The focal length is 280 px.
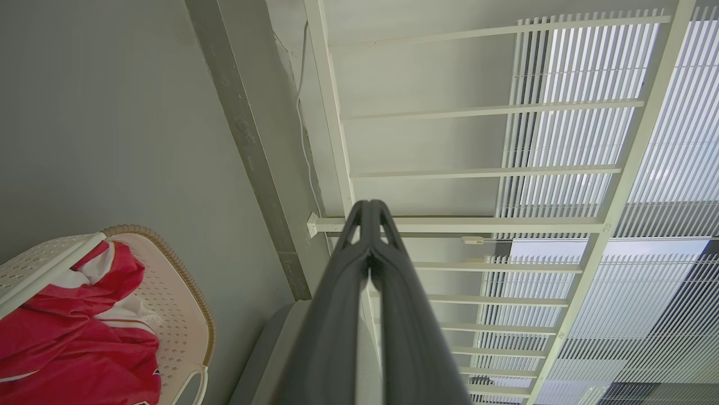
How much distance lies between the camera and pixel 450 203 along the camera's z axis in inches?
43.27

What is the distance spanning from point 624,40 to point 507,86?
0.302 metres

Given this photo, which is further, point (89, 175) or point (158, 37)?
point (158, 37)

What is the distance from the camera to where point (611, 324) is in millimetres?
1191

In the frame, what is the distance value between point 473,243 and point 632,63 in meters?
0.713

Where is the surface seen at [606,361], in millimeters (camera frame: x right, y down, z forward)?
(1264, 853, 1307)

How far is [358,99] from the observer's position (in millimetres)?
994

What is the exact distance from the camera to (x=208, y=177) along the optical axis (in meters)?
0.629

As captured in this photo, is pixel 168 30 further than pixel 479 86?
No

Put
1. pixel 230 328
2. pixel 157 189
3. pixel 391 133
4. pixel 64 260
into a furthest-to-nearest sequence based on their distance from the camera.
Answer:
pixel 391 133, pixel 230 328, pixel 157 189, pixel 64 260

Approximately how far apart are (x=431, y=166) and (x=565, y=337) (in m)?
0.859

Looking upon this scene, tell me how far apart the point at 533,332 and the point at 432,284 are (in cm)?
46.3

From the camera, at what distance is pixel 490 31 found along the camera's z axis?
2.550 ft

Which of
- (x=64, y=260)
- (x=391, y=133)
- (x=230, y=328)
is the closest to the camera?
(x=64, y=260)

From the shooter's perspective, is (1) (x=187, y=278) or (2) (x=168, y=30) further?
(2) (x=168, y=30)

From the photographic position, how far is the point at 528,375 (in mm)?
1227

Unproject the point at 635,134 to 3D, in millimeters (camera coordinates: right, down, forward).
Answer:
(735, -156, 690)

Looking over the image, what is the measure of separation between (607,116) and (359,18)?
0.790m

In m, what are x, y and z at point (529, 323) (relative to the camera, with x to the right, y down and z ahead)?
(0.751, 0.571, 1.172)

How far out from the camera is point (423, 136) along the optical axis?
1022mm

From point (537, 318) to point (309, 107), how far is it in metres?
1.287

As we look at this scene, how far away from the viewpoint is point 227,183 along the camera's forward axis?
0.694m

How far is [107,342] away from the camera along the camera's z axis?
0.359 meters
